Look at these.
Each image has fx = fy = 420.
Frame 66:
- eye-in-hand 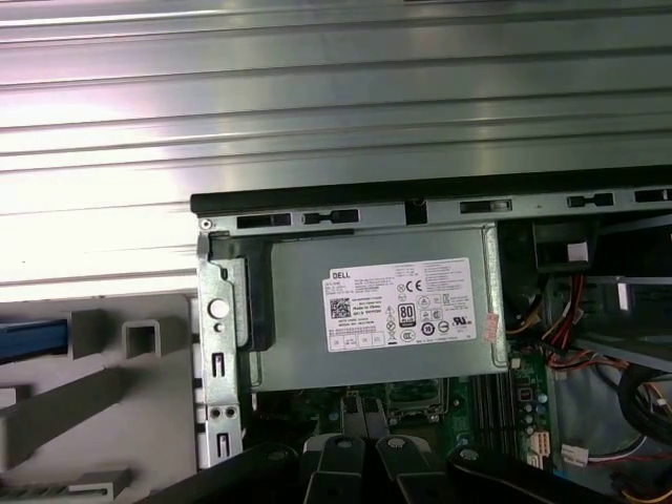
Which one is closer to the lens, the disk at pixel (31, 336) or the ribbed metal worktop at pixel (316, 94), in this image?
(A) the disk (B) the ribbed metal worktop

A

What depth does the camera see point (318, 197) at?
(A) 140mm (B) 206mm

B

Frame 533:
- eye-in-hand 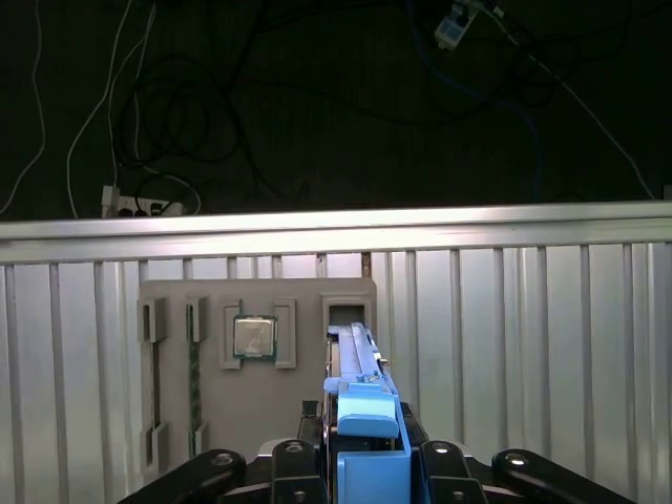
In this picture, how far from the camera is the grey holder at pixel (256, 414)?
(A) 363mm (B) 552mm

A

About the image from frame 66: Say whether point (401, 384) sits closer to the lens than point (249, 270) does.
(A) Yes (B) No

B

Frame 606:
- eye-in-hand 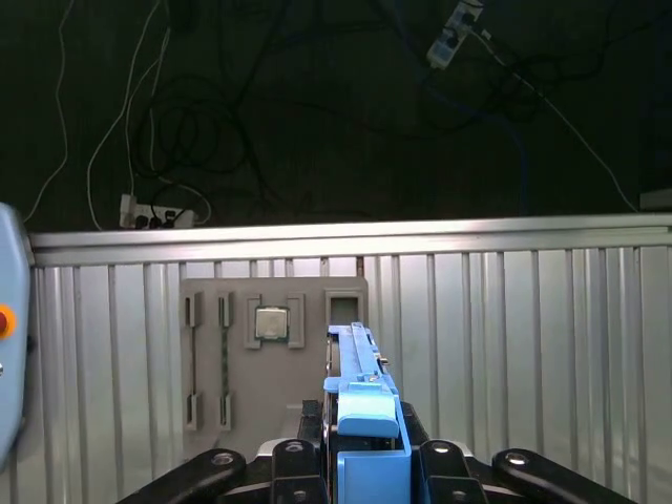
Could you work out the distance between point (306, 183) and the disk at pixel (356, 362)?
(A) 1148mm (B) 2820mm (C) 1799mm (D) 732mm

A

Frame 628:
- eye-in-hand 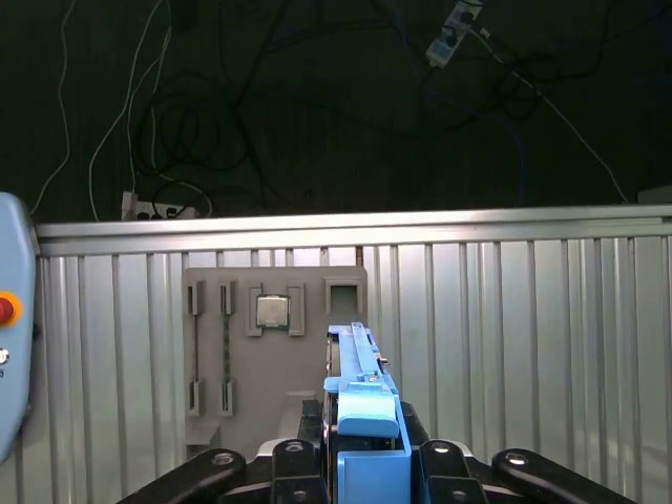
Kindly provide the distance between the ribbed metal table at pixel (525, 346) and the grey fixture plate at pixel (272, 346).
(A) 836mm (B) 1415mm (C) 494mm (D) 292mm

D

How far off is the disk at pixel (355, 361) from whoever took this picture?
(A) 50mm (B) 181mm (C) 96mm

B

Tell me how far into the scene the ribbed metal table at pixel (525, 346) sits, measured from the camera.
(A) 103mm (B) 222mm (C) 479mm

C

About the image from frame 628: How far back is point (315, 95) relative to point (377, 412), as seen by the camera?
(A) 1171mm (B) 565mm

A

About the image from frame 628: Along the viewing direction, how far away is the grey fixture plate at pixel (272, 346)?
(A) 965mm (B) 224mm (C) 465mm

C

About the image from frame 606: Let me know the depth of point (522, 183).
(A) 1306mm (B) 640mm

A

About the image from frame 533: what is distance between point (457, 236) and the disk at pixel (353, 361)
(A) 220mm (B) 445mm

A

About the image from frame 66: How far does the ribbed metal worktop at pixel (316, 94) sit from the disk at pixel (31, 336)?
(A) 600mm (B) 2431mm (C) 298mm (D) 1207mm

C

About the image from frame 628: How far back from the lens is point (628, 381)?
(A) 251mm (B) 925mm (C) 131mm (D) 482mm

D

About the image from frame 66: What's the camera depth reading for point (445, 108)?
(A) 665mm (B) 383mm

B

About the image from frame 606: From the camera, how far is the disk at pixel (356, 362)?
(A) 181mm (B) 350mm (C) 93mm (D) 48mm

A

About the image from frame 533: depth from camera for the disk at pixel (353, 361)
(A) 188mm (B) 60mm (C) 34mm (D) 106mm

A

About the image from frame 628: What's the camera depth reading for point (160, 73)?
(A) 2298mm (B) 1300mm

B

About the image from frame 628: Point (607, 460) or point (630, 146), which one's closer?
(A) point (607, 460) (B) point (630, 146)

A

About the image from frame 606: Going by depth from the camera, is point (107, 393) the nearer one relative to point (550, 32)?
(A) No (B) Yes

B

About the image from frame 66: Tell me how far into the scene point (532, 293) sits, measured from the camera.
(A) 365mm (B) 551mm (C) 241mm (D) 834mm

A

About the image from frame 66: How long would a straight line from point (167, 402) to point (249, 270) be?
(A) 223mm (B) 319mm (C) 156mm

A

